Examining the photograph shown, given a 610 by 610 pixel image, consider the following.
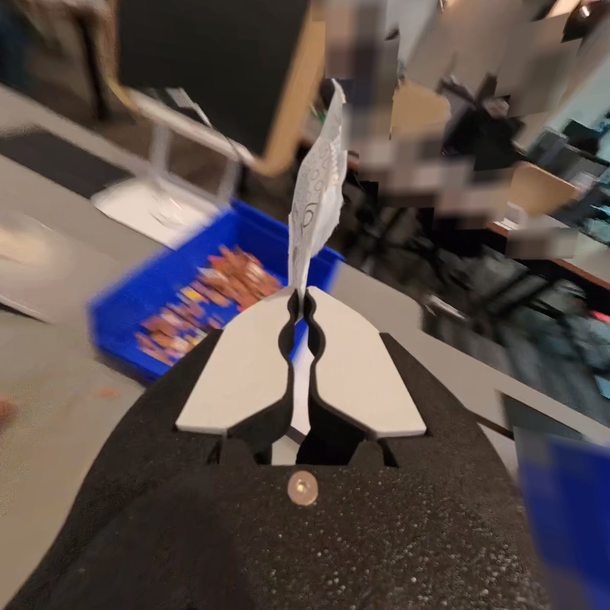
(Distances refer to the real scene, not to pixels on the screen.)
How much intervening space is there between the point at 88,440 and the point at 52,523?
67mm

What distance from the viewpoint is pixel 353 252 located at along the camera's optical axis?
7.161 ft

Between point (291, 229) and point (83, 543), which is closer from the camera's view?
point (83, 543)

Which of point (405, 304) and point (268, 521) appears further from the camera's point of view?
point (405, 304)

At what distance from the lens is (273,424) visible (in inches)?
2.79

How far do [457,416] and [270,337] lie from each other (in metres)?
0.060

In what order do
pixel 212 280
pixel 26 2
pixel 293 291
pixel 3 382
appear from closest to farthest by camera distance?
1. pixel 293 291
2. pixel 3 382
3. pixel 212 280
4. pixel 26 2

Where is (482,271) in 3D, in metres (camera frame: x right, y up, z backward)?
(1.875, 0.361, -2.766)

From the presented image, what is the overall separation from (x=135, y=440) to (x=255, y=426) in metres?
0.027

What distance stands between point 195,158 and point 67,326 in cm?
241.2

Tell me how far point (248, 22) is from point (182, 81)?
13.0 centimetres

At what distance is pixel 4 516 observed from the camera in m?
0.221

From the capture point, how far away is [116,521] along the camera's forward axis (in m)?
0.045

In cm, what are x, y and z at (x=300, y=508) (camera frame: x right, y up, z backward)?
(-0.1, -3.7, -4.8)

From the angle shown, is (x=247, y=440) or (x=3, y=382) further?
(x=3, y=382)

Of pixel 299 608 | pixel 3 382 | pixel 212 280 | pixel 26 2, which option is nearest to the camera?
pixel 299 608

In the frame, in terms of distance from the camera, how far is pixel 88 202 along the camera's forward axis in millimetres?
468

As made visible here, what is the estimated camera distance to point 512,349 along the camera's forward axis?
2.083 m

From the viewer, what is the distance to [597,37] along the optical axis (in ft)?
13.670

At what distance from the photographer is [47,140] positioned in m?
0.535

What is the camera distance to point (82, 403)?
0.940 feet

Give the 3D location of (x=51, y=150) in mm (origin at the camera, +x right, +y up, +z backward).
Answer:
(-510, 312, -521)

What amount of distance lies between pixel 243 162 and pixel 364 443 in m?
0.478
